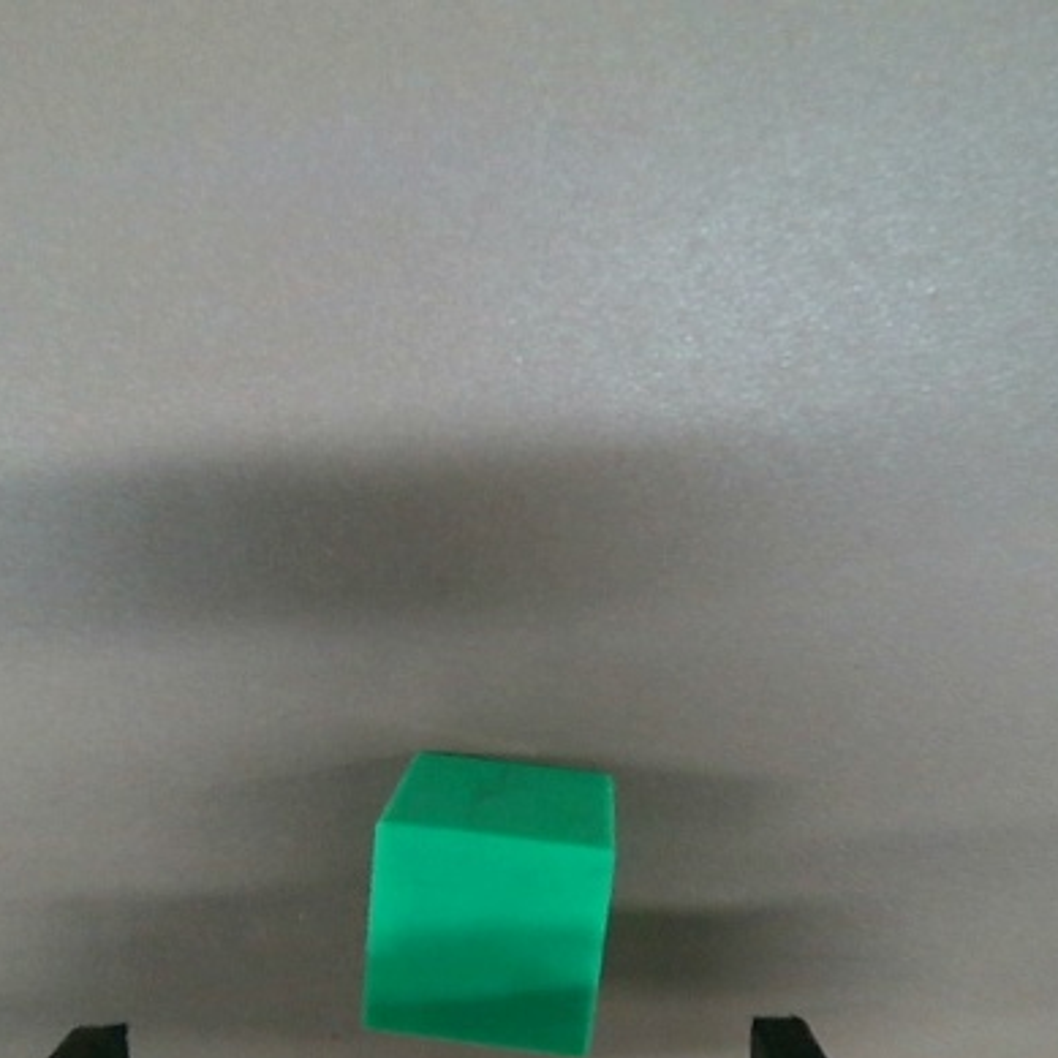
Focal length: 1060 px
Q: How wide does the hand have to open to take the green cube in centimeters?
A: About 3.4 cm.
